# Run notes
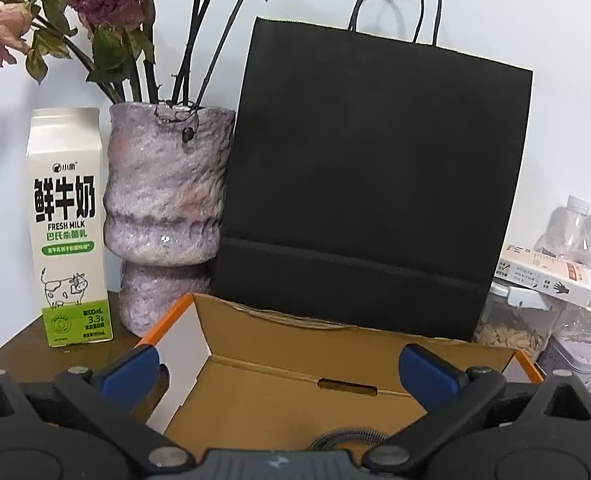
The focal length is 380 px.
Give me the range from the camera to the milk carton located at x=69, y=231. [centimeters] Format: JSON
{"estimate_cm": 29.8}
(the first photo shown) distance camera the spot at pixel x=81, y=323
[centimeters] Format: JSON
{"estimate_cm": 32.8}
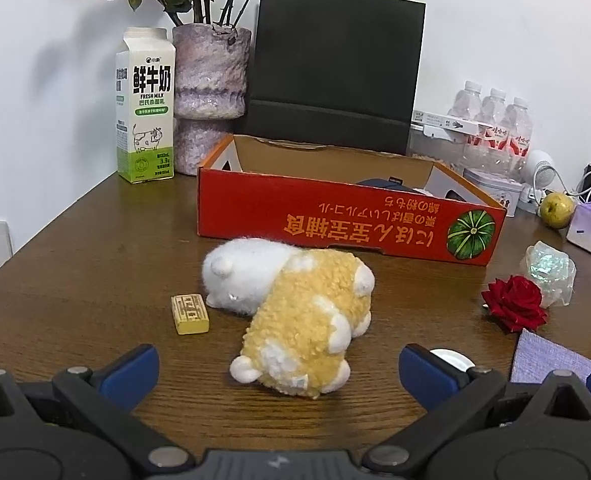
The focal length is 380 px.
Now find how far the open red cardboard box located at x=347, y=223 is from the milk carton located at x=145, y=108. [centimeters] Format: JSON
{"estimate_cm": 33.4}
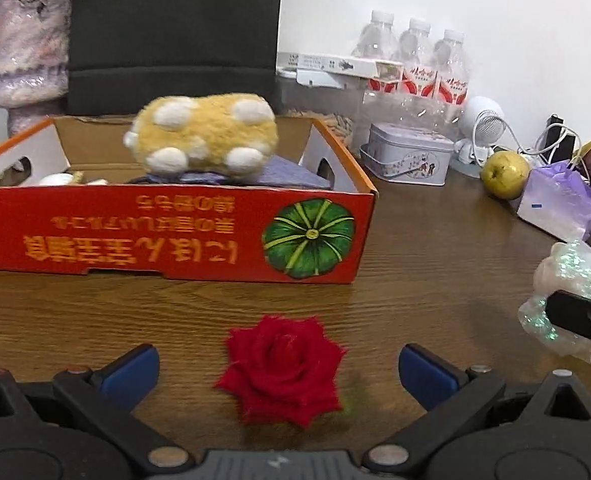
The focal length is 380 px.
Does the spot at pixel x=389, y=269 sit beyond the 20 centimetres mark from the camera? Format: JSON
{"estimate": true}
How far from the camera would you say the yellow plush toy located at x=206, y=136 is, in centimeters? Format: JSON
{"estimate_cm": 23.2}
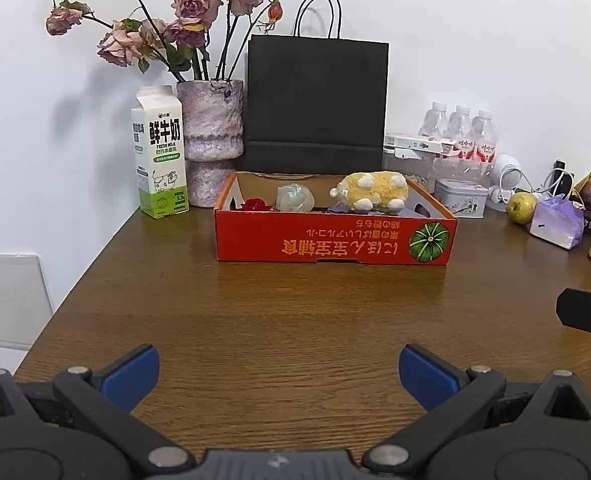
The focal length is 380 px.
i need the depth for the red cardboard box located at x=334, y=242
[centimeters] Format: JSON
{"estimate_cm": 48.6}
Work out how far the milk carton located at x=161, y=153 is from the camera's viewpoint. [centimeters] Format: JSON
{"estimate_cm": 60.6}
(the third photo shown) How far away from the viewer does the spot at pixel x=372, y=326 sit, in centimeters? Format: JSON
{"estimate_cm": 22.9}
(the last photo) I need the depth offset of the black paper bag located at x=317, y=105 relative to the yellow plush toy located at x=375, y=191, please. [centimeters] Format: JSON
{"estimate_cm": 15.1}
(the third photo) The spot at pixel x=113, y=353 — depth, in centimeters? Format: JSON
{"estimate_cm": 18.3}
